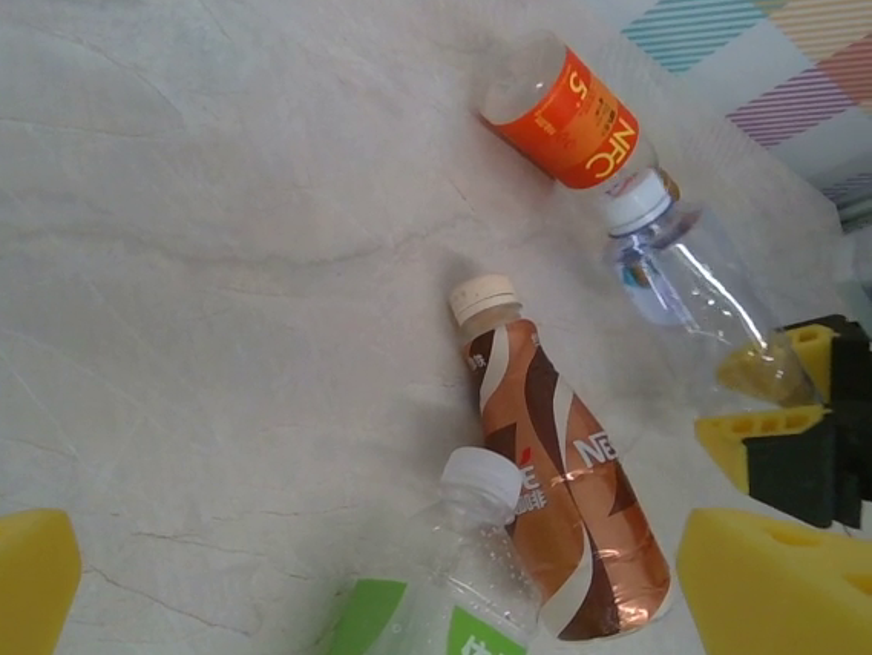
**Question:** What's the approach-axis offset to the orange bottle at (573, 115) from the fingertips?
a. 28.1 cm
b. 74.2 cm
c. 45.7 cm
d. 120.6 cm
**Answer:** a

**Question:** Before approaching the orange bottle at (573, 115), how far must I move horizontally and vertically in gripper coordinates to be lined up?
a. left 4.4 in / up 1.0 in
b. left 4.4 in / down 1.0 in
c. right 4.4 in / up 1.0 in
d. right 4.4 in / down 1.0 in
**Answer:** c

